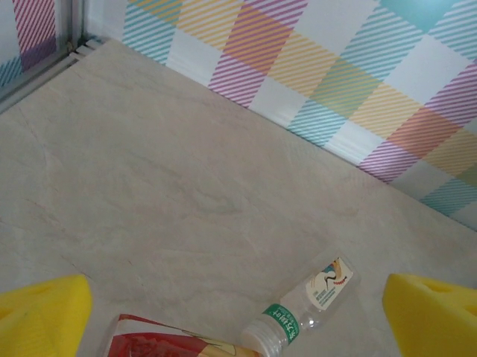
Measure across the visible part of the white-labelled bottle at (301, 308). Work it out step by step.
Actual span ≈ 4.9 cm
Edges: (286, 293), (319, 326)
Apparent span = √((319 − 286)² + (326 − 293)²) = 47 px
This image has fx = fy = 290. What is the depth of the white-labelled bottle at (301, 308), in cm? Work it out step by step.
Distance = focal length × actual span ÷ apparent span = 290 × 4.9 ÷ 47 = 30.2 cm
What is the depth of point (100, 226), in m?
0.321
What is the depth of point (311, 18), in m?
0.442
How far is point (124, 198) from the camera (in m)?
0.353
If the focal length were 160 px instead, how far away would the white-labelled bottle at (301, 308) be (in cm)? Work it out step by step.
Distance = focal length × actual span ÷ apparent span = 160 × 4.9 ÷ 47 = 16.7 cm
